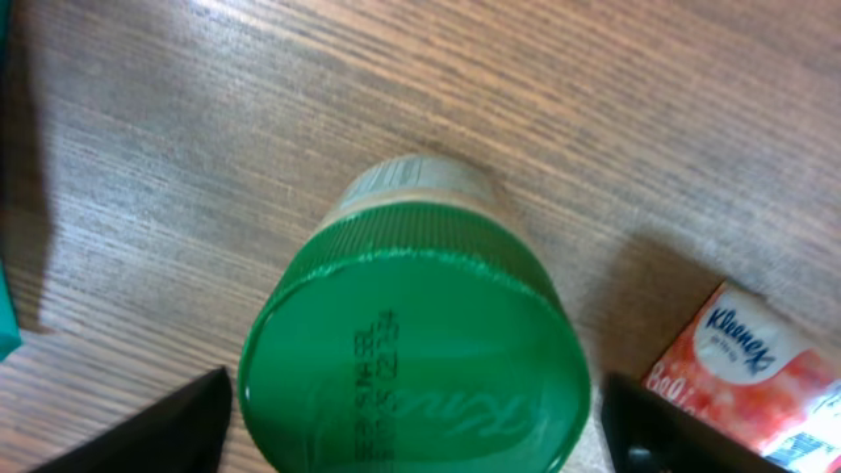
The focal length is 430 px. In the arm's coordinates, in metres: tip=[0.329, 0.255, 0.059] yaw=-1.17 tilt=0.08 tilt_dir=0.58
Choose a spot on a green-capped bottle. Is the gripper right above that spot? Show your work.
Green-capped bottle: pixel (414, 343)
Spot straight below the gripper: (415, 391)
Gap right in the picture ~ 0.000 m
Gap up in the picture ~ 0.022 m
Picture right, in the arm's axes = (cos(yaw), sin(yaw)) = (cos(-1.17), sin(-1.17)) = (0.390, -0.921)
Picture up, in the arm's axes = (-sin(yaw), cos(yaw)) = (0.921, 0.390)
Move = gap right * picture right + gap up * picture up = 0.000 * (0.390, -0.921) + 0.022 * (0.921, 0.390) = (0.020, 0.009) m
Target = tip + move = (0.329, 0.255) + (0.020, 0.009) = (0.349, 0.264) m
Length of the move = sqrt(0.020**2 + 0.009**2) = 0.022 m
Lined up (within 0.02 m)? 0.022 >= 0.02, so no
